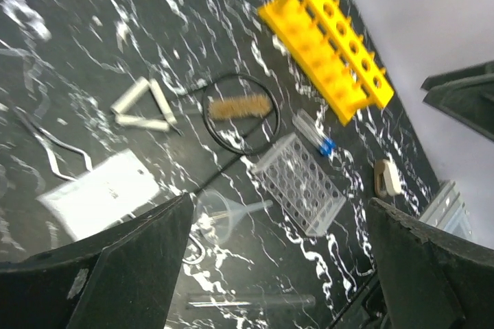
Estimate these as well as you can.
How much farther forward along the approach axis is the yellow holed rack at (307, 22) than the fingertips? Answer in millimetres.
423 millimeters in the pointing direction.
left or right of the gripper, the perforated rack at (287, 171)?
Right, I think.
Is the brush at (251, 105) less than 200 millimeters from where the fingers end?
No.
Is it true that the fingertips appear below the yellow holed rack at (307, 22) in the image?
Yes.
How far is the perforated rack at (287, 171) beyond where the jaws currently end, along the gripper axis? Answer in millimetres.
Around 197 millimeters forward.
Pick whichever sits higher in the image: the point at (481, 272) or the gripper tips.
The gripper tips are higher in the image.
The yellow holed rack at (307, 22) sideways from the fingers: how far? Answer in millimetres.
From here, 46 millimeters to the right.
